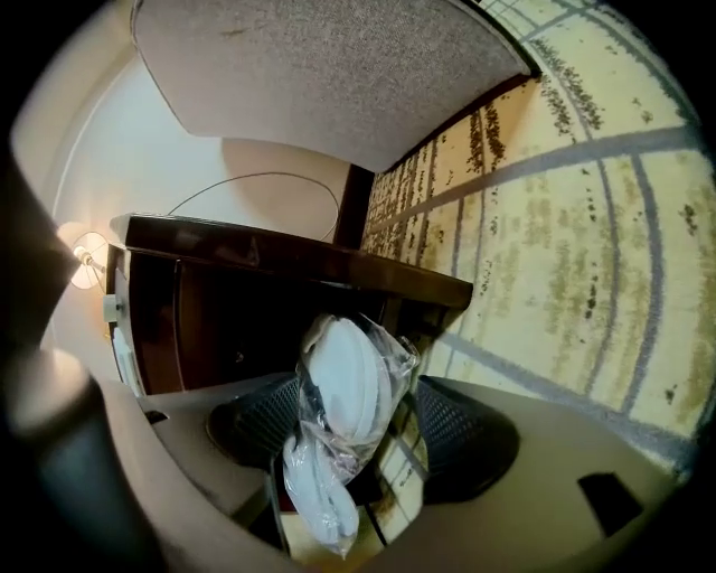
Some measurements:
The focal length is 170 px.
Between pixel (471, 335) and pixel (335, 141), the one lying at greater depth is pixel (335, 141).
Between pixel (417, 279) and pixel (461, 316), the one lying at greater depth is pixel (461, 316).
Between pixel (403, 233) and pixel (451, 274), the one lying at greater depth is pixel (403, 233).
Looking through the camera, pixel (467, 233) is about 20.6 cm away.
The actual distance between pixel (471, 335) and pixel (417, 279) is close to 10.0 cm.
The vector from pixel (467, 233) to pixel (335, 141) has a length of 43.5 cm.
